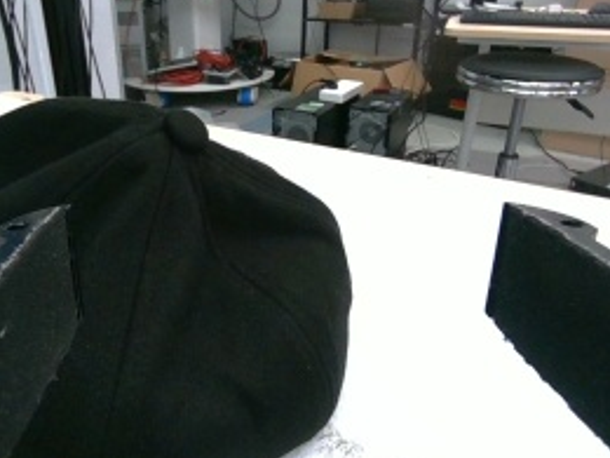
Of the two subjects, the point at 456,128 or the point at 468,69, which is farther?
the point at 456,128

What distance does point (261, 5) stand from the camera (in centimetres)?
349.1

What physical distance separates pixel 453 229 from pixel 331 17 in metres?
3.15

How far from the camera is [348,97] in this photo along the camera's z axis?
1823 millimetres

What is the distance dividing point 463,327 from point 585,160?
243.6 centimetres

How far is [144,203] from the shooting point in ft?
0.61

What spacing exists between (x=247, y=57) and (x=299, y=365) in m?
3.38

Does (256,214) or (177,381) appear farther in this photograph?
(256,214)

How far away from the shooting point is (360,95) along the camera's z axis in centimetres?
194.1

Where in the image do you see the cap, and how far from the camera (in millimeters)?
[132, 271], 180 millimeters

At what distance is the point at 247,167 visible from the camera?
0.727ft

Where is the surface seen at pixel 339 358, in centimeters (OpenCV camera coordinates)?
(1.3, 5.3, 21.6)

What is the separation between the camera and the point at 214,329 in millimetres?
191

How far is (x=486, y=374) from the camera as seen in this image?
0.833 feet

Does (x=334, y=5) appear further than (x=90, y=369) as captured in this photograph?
Yes

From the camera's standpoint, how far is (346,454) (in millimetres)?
207

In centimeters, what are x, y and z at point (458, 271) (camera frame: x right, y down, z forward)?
(9.2, 2.6, 33.2)
